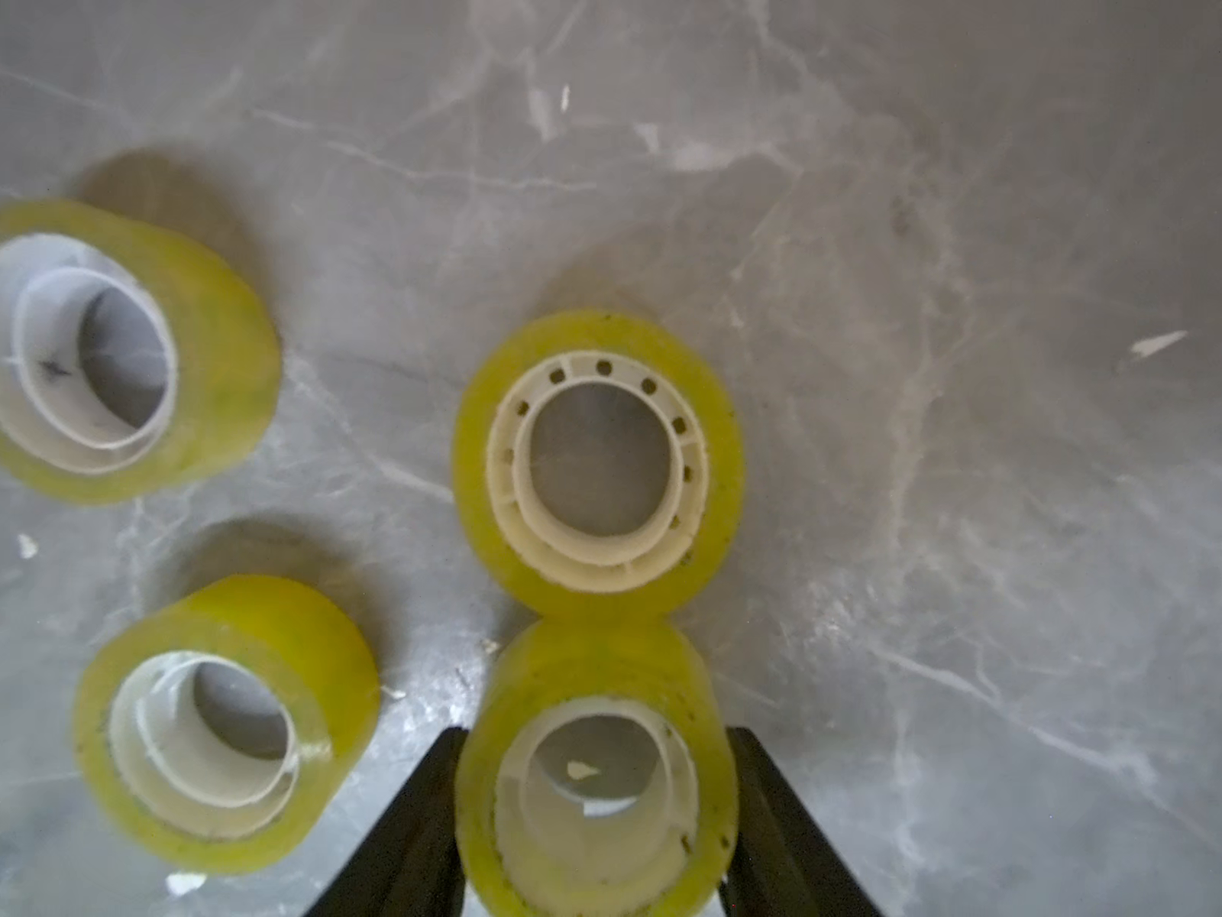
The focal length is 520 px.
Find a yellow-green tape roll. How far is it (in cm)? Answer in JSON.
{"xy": [218, 807], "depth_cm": 9.9}
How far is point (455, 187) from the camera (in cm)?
9.2
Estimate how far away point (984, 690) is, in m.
0.101
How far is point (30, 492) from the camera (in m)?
0.106
